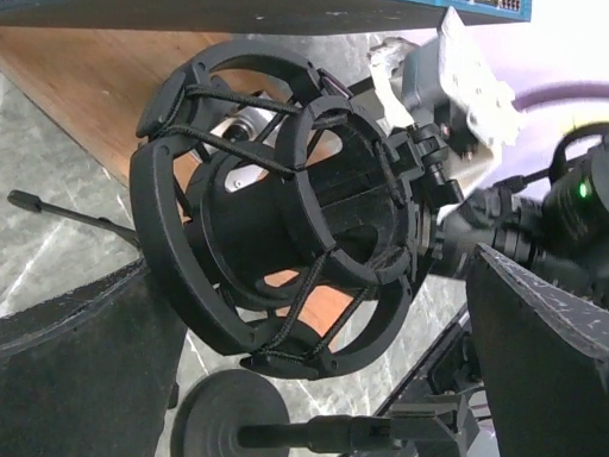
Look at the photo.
**Question:** In the direction the gripper is pointing, how far off is the wooden board near column 88, row 73? No need to be exact. Spell it out.
**Answer:** Twenty-seven centimetres.

**Question:** What side-to-side motion aligns the claw with the wooden board near column 88, row 73? No need to be exact. Spell it out.
**Answer:** Left twenty-two centimetres.

